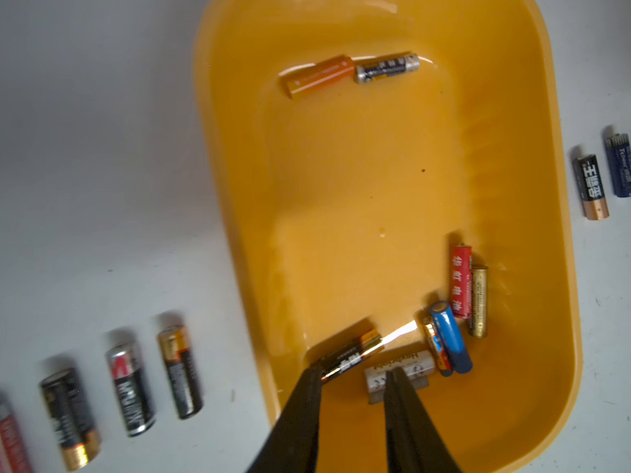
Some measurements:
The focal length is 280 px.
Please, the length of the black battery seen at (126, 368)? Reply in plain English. About 0.050m, I think.
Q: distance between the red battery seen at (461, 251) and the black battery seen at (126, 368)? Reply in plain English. I'd say 0.211m.
